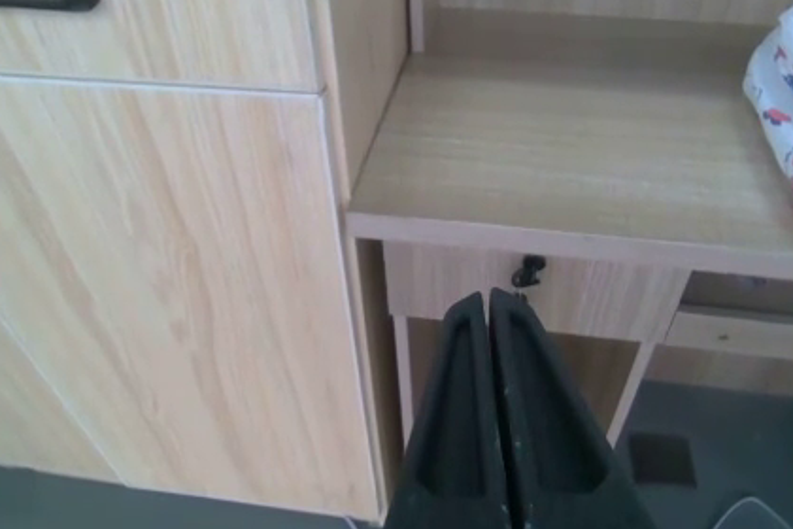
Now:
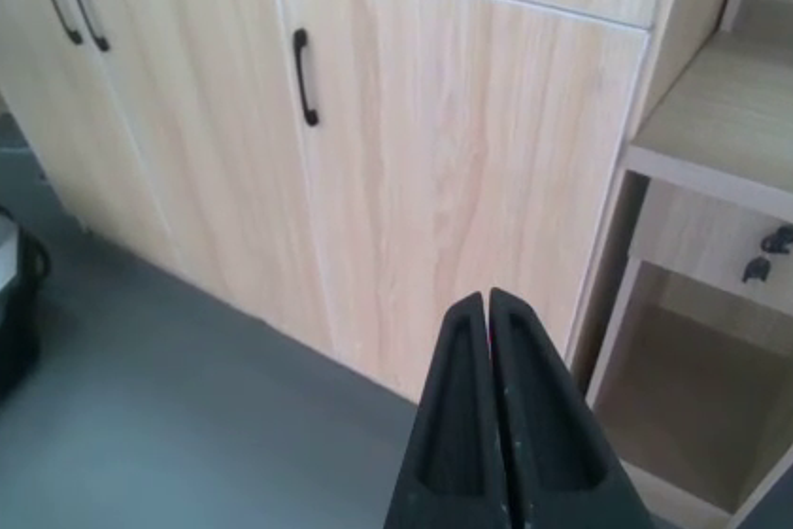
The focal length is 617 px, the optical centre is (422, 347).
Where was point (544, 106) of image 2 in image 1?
[240, 192]
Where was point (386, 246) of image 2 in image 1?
[130, 366]
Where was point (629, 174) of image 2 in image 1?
[359, 241]
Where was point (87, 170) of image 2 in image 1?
out of view
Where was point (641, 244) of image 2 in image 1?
[398, 303]
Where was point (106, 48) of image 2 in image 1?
out of view
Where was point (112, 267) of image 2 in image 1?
out of view
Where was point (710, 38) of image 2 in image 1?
[406, 61]
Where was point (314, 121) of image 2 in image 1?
out of view
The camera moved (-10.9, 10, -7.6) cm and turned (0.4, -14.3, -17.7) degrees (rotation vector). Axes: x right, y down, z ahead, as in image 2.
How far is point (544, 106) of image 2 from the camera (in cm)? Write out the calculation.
In image 1: (240, 192)
Lens distortion: small
Corrected for the turn = (240, 192) rotated by (-0.4, 14.3, 17.7) degrees = (449, 178)
Disparity in x = 449 - 544 = -95 px
Pixels from centre = 449 - 422 = 27 px
Depth = (focal length * move right - pixels from centre * move ahead) / disparity = (617 * (-10.9) - 27 * (-7.6)) / (-95) = (-6725.3 - (-205.2)) / (-95) = -6520.1 / (-95) = 68.6 cm
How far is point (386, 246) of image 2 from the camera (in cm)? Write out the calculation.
In image 1: (130, 366)
Lens distortion: small
Corrected for the turn = (130, 366) rotated by (-0.4, 14.3, 17.7) degrees = (306, 308)
Disparity in x = 306 - 386 = -80 px
Pixels from centre = 306 - 422 = -116 px
Depth = (focal length * move right - pixels from centre * move ahead) / disparity = (617 * (-10.9) - (-116) * (-7.6)) / (-80) = (-6725.3 - 881.6) / (-80) = -7606.9 / (-80) = 95.1 cm
